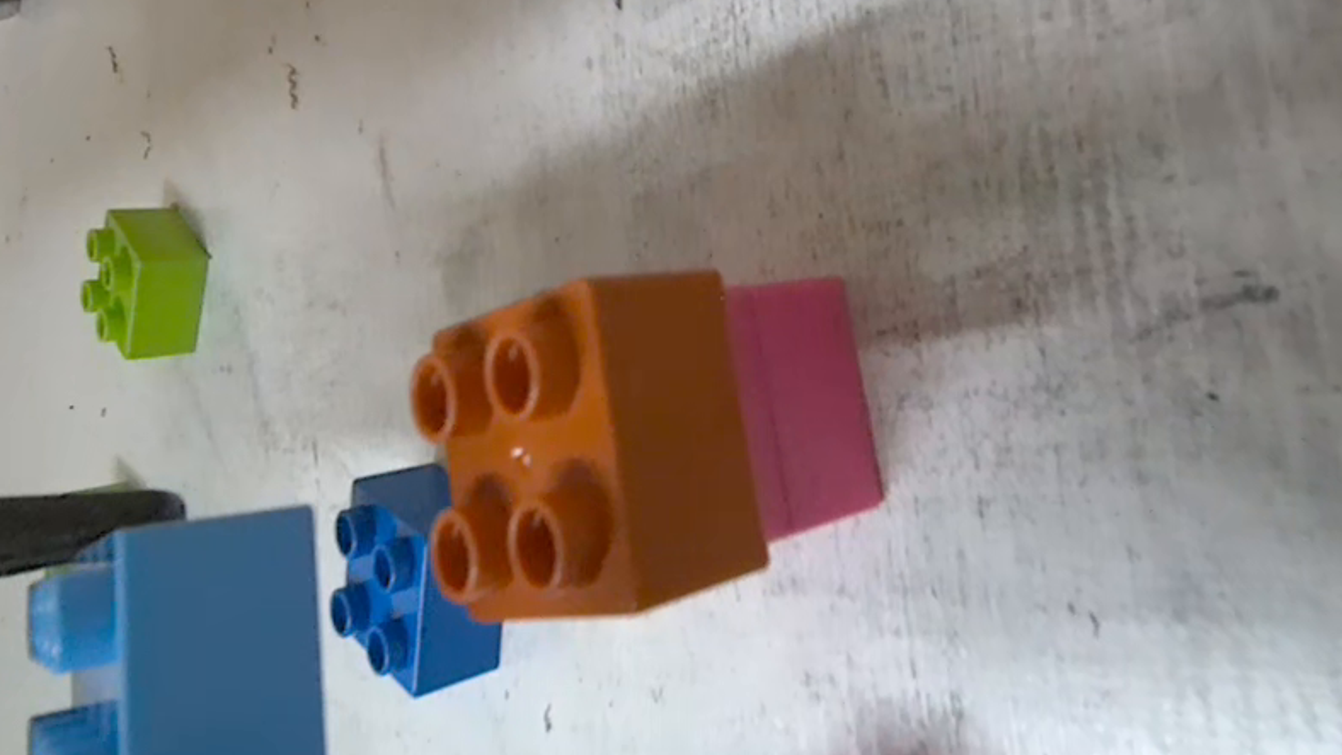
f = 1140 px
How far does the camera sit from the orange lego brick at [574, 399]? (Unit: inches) 4.7 in
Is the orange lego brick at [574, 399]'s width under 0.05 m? Yes
